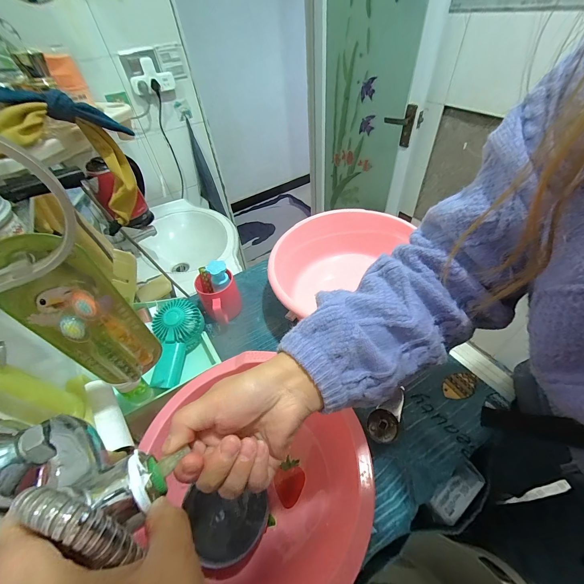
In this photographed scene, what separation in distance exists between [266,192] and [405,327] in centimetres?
246.0

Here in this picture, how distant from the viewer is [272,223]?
2.378m

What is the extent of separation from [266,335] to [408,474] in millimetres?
347

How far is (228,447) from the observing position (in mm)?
189

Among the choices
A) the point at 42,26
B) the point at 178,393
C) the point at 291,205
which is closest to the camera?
the point at 178,393

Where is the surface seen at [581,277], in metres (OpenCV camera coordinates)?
(0.176, -0.009, 0.164)

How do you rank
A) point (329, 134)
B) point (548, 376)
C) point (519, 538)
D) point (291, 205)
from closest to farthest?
point (548, 376), point (519, 538), point (329, 134), point (291, 205)

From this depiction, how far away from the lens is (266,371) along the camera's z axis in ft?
0.713

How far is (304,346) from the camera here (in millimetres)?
227

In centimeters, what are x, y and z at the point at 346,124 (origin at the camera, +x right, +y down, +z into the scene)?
(25.2, -77.4, 124.9)

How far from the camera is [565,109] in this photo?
0.175 m

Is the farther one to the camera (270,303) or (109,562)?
(270,303)

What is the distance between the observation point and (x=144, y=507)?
0.552ft

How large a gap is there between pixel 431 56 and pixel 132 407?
1272 millimetres

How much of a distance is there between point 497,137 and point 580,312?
145mm

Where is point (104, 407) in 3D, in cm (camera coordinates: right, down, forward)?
(-22.4, 13.8, 32.3)

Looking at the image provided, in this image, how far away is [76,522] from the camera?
0.393 ft

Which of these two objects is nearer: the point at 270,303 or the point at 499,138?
the point at 499,138

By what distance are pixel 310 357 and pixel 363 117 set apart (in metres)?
1.301

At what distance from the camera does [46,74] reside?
0.305 meters

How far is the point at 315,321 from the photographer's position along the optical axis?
0.231m

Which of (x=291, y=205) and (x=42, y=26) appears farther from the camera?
(x=291, y=205)

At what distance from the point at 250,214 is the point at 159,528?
2.399 m
